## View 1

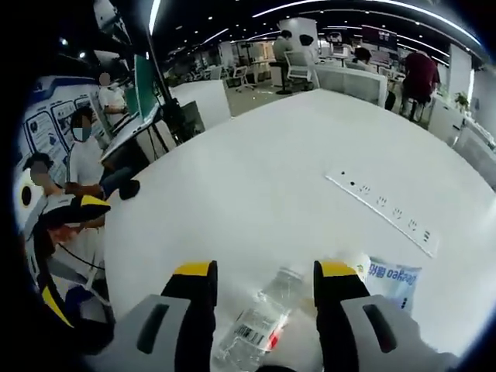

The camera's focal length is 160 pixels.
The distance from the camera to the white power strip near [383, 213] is 11 inches.
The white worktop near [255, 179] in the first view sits 18 inches from the camera.
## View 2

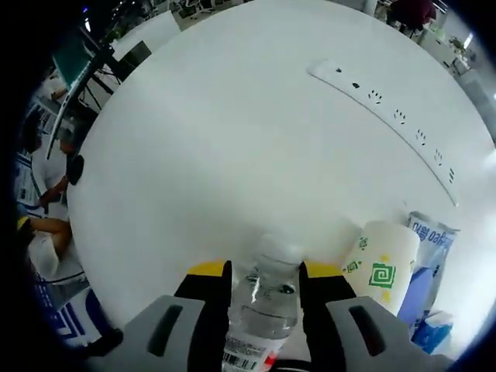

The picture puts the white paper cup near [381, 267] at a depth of 3 inches.
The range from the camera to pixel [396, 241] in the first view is 9 inches.
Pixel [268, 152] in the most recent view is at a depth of 6 inches.
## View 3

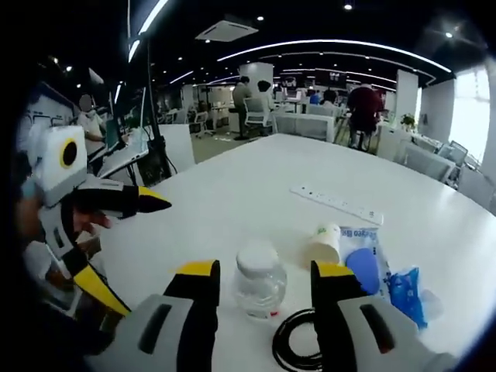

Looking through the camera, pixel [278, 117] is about 43 inches away.
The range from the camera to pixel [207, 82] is 184 inches.
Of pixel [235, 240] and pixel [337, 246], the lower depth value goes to pixel [337, 246].
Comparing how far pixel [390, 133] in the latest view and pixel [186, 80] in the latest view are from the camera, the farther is pixel [186, 80] in the latest view.
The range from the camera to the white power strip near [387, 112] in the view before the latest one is 6 inches.
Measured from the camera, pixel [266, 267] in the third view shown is 5 inches away.
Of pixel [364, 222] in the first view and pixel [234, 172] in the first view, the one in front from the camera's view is pixel [364, 222] in the first view.
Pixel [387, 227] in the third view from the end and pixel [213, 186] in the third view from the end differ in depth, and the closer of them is pixel [387, 227] in the third view from the end.
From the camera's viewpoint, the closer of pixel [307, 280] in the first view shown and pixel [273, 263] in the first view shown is pixel [307, 280] in the first view shown.
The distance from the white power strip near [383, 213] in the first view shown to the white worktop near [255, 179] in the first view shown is 13 inches.
